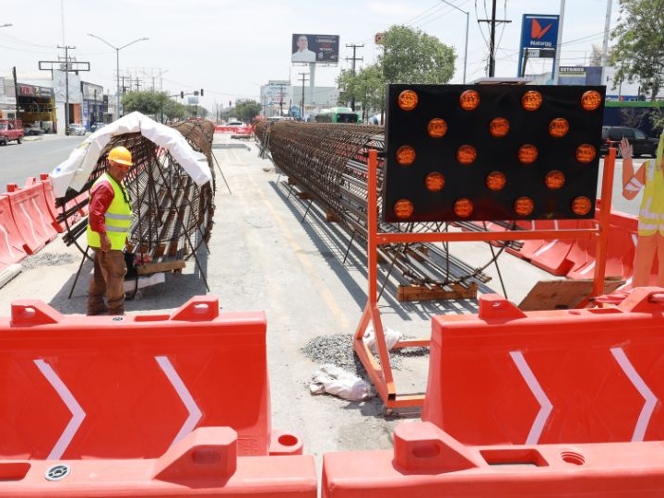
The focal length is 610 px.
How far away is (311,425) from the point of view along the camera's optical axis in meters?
4.75

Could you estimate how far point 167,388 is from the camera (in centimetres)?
363

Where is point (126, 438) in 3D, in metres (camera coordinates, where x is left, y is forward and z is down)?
(1.22, 3.56, 1.12)

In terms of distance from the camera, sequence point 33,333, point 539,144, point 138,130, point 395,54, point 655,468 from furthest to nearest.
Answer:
point 395,54
point 138,130
point 539,144
point 33,333
point 655,468

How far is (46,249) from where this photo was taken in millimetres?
10707

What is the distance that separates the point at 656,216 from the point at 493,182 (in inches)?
117

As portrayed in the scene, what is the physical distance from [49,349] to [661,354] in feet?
12.1

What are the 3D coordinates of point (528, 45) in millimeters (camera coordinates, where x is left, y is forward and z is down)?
(-16105, 51653, -16713)

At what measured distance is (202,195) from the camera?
8.59m

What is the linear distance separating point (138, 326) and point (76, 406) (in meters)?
0.62

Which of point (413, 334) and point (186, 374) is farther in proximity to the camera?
point (413, 334)

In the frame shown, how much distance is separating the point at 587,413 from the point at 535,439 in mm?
364

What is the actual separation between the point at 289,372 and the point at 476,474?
3.63 m

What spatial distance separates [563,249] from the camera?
980 centimetres

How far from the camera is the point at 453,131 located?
4962mm

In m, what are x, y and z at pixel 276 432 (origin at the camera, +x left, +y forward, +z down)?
(0.36, 3.97, 1.19)

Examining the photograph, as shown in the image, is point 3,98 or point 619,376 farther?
point 3,98

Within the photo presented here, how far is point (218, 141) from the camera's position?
54976mm

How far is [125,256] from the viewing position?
802 cm

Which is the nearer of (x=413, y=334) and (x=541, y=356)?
(x=541, y=356)

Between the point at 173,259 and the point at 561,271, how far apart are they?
5.83 meters

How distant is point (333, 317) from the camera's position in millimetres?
7390

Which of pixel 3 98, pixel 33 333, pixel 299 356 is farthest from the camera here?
pixel 3 98
